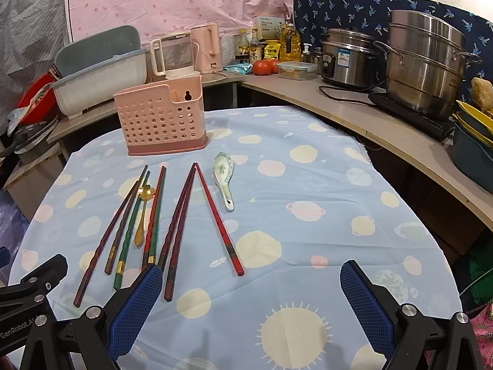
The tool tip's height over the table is 0.092 m.
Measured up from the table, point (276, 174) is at 0.000 m.
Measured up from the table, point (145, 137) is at 0.039 m.
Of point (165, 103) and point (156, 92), point (156, 92) is higher.
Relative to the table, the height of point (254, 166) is 0.000 m.
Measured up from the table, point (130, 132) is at 0.053 m.
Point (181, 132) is 0.040 m above the table.
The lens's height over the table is 0.205 m.
